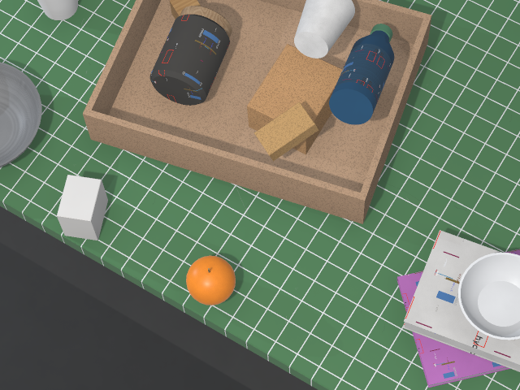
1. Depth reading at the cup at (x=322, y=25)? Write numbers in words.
six feet
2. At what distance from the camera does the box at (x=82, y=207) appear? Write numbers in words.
six feet
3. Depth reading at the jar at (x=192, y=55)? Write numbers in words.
six feet
